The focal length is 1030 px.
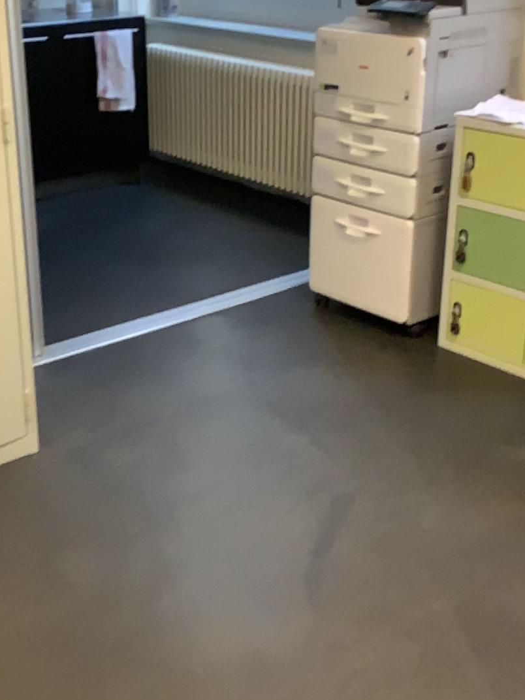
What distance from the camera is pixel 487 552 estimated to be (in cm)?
256

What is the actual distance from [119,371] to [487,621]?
1.56m

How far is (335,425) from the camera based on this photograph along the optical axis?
3.13 meters

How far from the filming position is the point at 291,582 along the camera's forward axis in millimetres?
2421

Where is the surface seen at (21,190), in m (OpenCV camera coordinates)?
(-0.64, -0.43, 2.71)

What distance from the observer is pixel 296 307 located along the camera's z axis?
3994 mm

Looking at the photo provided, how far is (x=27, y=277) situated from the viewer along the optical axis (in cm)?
281

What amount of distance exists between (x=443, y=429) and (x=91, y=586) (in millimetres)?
1223

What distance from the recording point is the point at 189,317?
12.7 ft

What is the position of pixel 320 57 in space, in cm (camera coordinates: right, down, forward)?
(21, -106, 371)

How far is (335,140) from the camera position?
3.73 meters

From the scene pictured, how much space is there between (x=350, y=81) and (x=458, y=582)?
1887mm

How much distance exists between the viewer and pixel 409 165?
3484 millimetres

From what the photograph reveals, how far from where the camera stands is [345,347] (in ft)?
12.0

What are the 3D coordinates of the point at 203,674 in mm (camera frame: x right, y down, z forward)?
(-121, 656, 2133)
